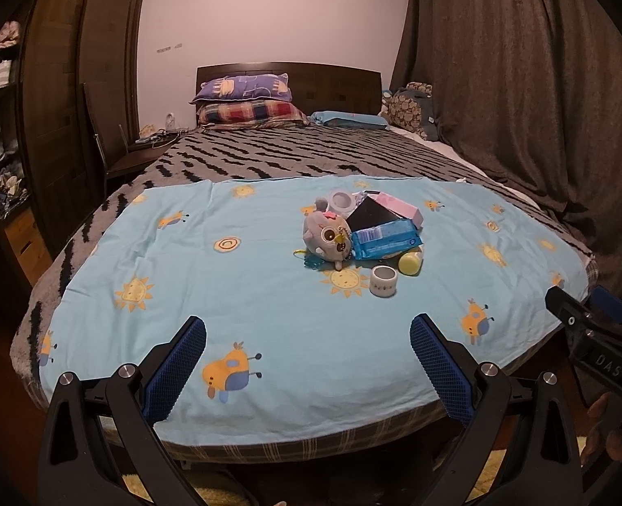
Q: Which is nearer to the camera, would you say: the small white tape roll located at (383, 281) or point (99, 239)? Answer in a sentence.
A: Between the small white tape roll located at (383, 281) and point (99, 239), the one closer to the camera is the small white tape roll located at (383, 281).
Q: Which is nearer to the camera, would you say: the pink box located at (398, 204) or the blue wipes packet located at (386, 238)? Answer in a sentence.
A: Between the pink box located at (398, 204) and the blue wipes packet located at (386, 238), the one closer to the camera is the blue wipes packet.
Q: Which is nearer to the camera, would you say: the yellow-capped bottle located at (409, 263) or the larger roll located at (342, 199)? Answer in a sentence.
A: Between the yellow-capped bottle located at (409, 263) and the larger roll located at (342, 199), the one closer to the camera is the yellow-capped bottle.
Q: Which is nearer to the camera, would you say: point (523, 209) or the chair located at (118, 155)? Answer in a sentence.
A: Between point (523, 209) and the chair located at (118, 155), the one closer to the camera is point (523, 209).
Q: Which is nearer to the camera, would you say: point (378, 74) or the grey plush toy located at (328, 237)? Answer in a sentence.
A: Between point (378, 74) and the grey plush toy located at (328, 237), the one closer to the camera is the grey plush toy located at (328, 237).
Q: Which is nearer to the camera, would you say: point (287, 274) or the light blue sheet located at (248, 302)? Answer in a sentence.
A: Between point (287, 274) and the light blue sheet located at (248, 302), the one closer to the camera is the light blue sheet located at (248, 302).
